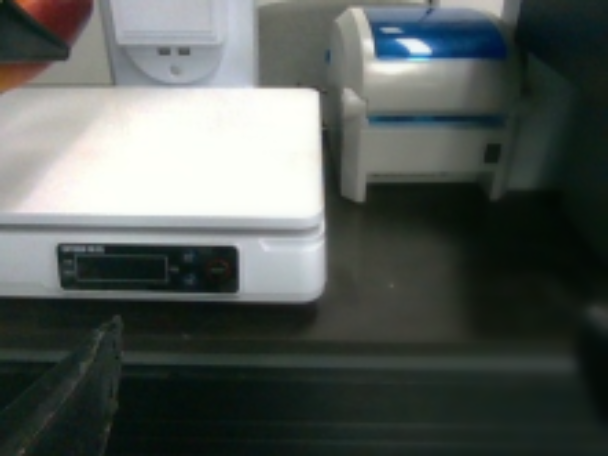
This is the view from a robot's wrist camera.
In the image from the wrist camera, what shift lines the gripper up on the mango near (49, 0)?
left: 15.9 centimetres; up: 1.3 centimetres
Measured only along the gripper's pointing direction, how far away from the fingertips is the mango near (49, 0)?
27.5 centimetres
